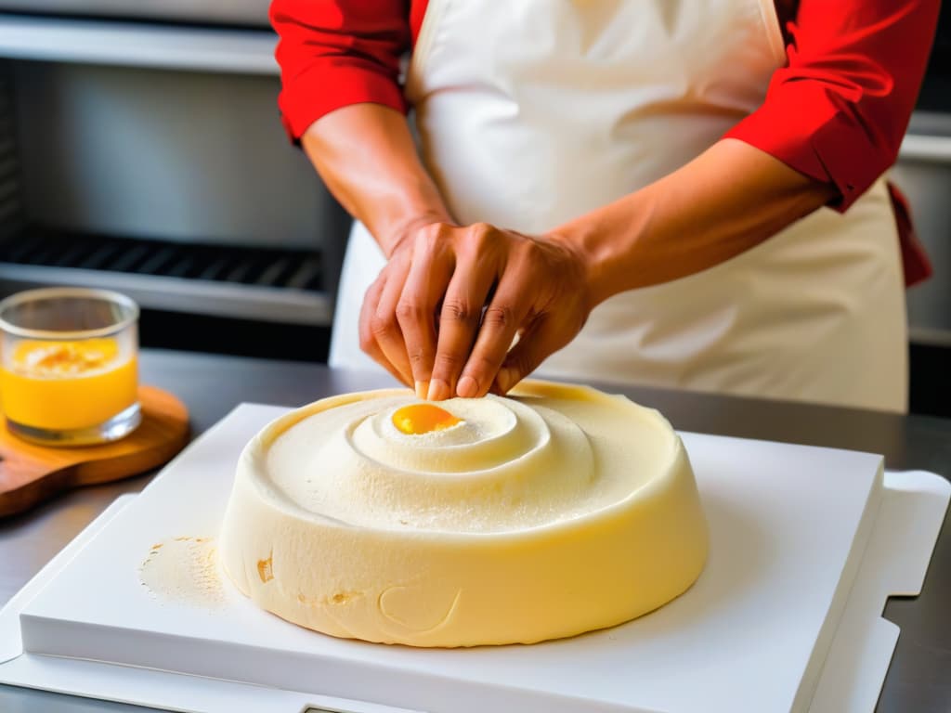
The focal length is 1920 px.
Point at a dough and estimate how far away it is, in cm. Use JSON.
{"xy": [463, 514], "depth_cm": 106.5}
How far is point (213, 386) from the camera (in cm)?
139.3
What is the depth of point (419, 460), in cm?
109.1
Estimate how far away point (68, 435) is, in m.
1.264
